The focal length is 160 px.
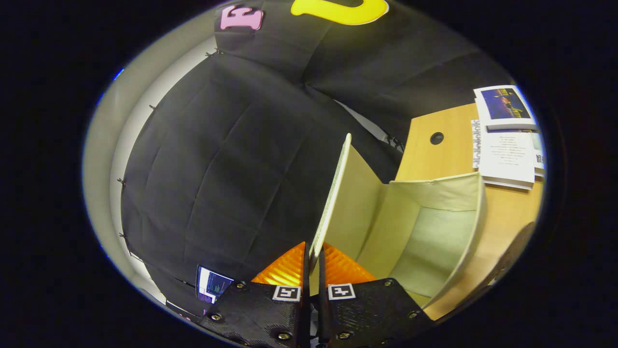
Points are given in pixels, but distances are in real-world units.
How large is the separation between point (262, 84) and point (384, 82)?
623mm

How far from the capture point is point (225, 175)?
68.9 cm

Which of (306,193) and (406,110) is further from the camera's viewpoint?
(306,193)

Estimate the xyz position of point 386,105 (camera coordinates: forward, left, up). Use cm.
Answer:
(63.6, -35.1, 41.8)

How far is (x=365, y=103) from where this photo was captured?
71.3 centimetres

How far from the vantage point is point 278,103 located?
72.8cm

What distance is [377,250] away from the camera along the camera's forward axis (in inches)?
11.22

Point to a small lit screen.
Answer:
(211,284)

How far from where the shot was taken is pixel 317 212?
84.5 centimetres

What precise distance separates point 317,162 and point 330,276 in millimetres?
764

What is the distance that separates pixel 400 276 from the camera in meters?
0.294

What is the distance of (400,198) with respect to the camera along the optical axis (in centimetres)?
31.5

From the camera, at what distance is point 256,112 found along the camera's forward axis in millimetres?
706

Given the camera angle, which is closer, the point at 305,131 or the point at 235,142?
the point at 235,142

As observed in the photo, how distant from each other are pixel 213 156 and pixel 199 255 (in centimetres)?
65.4

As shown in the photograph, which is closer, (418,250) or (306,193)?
(418,250)

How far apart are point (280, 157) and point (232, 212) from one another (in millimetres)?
403

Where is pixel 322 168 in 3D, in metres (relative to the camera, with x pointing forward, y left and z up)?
(0.838, -0.046, 0.070)

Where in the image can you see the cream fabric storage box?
[475,212]

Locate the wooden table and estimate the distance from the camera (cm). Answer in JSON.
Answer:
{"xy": [444, 159], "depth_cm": 36.0}
